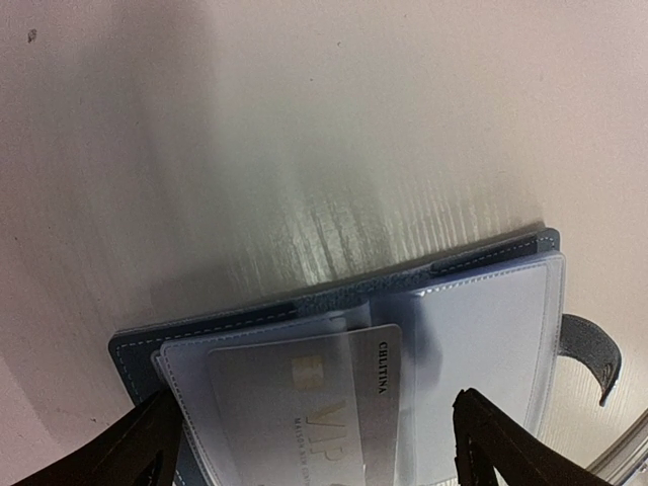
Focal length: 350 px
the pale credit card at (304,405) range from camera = 9.2 centimeters.
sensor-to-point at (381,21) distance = 8.7 centimeters.
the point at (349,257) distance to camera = 9.7 centimeters.
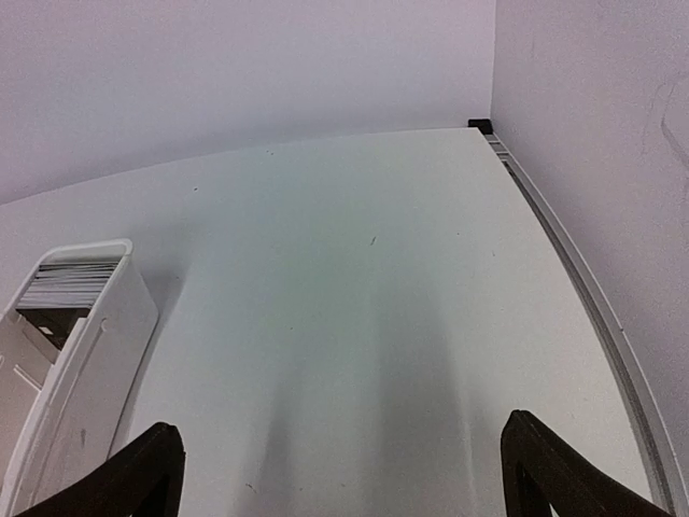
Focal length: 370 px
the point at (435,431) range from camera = 16.6 centimeters.
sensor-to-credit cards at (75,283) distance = 21.5 centimeters.
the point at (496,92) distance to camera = 40.8 centimeters.
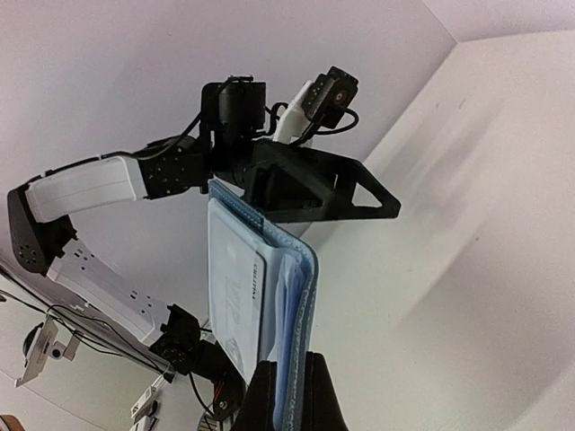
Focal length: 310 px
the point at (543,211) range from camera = 21.8 centimeters.
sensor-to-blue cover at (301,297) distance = 9.4 centimeters.
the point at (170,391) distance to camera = 64.8 centimeters.
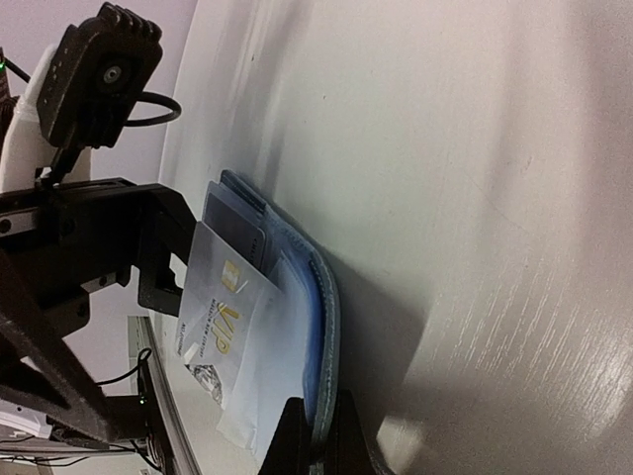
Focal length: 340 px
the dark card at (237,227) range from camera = 14.8 centimeters.
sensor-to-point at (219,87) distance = 23.4 centimeters.
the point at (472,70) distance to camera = 6.5 centimeters.
